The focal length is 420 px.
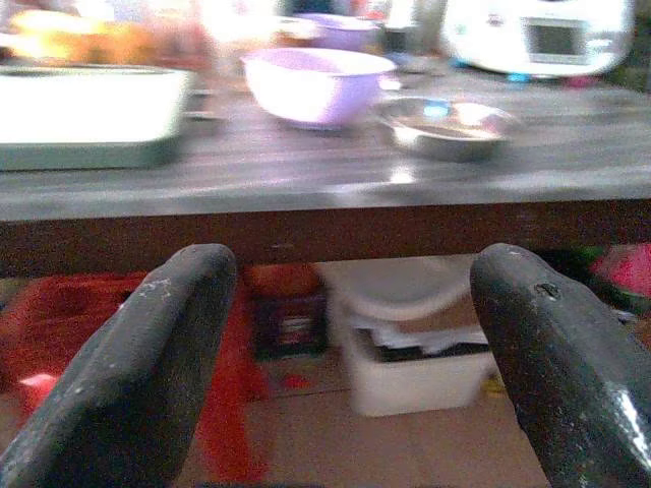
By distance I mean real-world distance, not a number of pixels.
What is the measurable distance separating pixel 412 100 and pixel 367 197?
0.166 m

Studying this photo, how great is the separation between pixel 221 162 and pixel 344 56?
219mm

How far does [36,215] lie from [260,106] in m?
0.286

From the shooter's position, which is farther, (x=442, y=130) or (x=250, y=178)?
(x=442, y=130)

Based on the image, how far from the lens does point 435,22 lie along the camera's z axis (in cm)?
89.4

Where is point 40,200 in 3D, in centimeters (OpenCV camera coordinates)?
(-20.4, -3.1, 29.0)

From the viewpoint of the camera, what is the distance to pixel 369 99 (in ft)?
1.309

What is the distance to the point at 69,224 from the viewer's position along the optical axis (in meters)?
0.293

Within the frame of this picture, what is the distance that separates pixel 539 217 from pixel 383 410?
0.699 meters

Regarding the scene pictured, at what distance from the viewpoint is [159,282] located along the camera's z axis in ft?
0.242

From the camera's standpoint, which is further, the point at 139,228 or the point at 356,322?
the point at 356,322

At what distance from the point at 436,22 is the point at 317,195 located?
0.767 m

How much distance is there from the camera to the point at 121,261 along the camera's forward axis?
32.5cm

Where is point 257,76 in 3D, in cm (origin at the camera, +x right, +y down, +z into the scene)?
(-6.9, -16.3, 40.2)

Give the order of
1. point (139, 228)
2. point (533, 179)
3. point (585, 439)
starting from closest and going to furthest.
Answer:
point (585, 439) < point (139, 228) < point (533, 179)

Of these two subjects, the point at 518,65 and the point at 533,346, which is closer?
the point at 533,346

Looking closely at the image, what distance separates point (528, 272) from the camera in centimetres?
8.3

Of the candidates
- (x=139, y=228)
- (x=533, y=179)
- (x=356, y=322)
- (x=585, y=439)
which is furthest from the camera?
(x=356, y=322)

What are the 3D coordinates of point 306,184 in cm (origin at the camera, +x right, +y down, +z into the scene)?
(-1.7, -4.7, 32.9)

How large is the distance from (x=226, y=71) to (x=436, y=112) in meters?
0.284

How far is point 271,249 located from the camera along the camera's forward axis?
0.343 m

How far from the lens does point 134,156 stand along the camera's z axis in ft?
1.065

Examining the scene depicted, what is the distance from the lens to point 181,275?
0.077 metres
